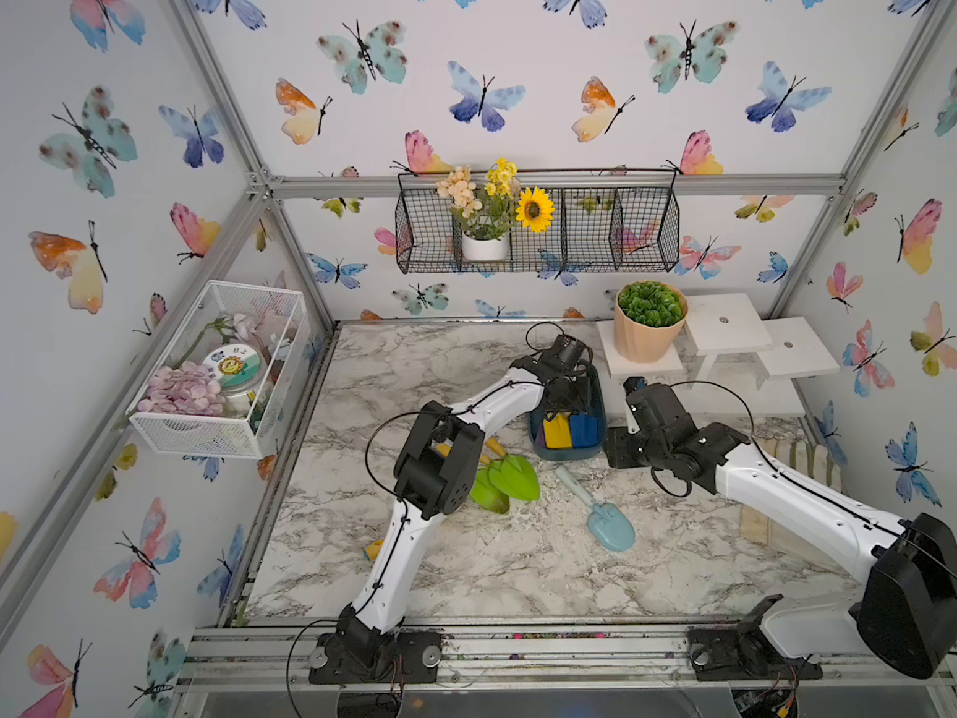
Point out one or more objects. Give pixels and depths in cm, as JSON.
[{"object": "round tin green lid", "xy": [240, 370], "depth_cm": 66.4}, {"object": "white pot with flowers", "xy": [493, 202], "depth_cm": 87.4}, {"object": "terracotta pot green plant", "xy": [650, 315], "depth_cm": 85.2}, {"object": "pink artificial hydrangea flowers", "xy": [188, 388], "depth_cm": 60.9}]
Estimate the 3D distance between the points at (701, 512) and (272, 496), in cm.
88.3
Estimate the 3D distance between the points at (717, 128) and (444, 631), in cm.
103.6
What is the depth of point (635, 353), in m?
0.91
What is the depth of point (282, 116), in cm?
86.3
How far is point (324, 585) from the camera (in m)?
0.83
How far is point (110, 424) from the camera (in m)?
0.57
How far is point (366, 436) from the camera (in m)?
1.02
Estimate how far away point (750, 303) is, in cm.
95.3
